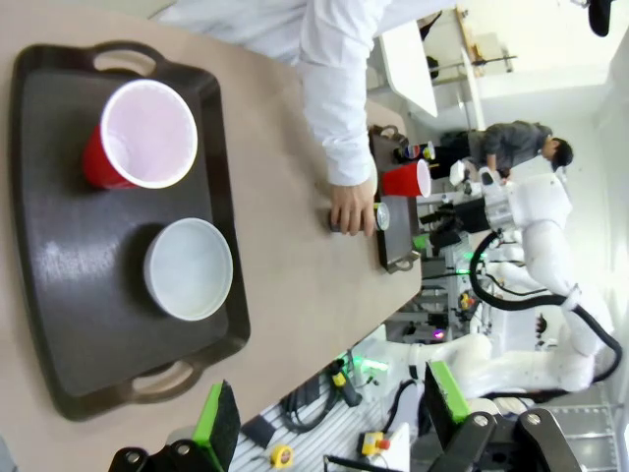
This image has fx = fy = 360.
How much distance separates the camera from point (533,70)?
It's about 371.7 centimeters away.
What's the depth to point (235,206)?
50.8 centimeters, roughly.
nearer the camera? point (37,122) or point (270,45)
The closer one is point (37,122).
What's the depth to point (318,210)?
Around 68.9 centimeters.
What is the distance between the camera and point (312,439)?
Looks like 86.9 centimeters.
